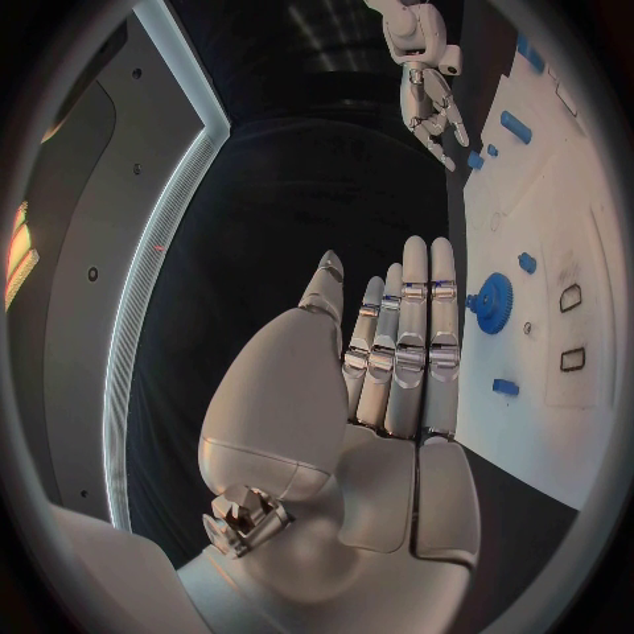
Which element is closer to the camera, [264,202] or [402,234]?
[402,234]

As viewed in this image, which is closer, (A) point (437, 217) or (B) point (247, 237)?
(A) point (437, 217)

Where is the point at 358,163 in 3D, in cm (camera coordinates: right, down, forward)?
(17.4, -57.3, 70.1)

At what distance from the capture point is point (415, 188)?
1.987 ft

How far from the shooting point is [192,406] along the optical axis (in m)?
0.68

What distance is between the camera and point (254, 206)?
31.74 inches

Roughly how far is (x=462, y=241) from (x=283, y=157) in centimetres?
94.5

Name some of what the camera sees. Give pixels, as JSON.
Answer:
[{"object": "gear", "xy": [494, 303]}]

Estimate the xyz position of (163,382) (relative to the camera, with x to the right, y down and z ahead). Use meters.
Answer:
(-0.878, 0.284, 0.754)

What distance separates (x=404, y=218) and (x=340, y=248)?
0.888 ft

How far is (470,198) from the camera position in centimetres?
24.0

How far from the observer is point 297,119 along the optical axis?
88.2 cm

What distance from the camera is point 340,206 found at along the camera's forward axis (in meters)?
0.69

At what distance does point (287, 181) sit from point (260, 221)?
0.691 ft

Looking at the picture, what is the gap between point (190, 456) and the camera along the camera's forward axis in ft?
2.08

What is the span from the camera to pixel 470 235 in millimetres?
241

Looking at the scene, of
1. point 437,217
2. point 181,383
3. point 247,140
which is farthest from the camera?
point 247,140

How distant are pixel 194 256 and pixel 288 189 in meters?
0.60
